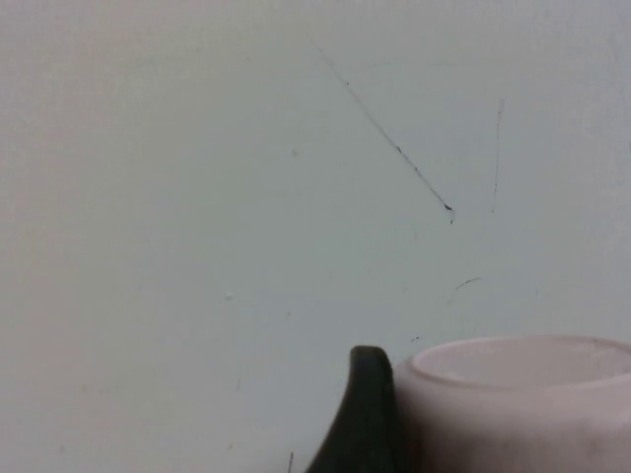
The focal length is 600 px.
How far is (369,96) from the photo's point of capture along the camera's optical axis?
26.6 centimetres

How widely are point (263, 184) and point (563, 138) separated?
0.640ft

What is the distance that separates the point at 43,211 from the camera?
0.659 ft

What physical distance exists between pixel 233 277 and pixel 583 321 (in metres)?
0.249

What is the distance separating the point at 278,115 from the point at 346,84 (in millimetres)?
36

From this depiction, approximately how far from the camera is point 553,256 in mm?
362

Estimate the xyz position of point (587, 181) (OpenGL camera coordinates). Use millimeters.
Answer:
(163, 37, -367)

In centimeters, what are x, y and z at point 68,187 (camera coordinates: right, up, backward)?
(-8.4, 1.8, -20.4)

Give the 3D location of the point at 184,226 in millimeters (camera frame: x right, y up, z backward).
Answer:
(-51, 6, -229)

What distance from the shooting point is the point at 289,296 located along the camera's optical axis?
0.856 ft

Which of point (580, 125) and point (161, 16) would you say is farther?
point (580, 125)

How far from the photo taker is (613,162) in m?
0.377

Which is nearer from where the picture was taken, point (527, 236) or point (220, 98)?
point (220, 98)

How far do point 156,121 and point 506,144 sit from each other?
0.189 meters

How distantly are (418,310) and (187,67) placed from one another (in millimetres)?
164

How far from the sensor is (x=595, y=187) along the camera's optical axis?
0.372 meters

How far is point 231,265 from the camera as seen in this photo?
0.243 metres

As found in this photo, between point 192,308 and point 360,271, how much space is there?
3.26 inches

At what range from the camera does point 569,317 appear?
375 millimetres

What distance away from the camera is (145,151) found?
217 mm
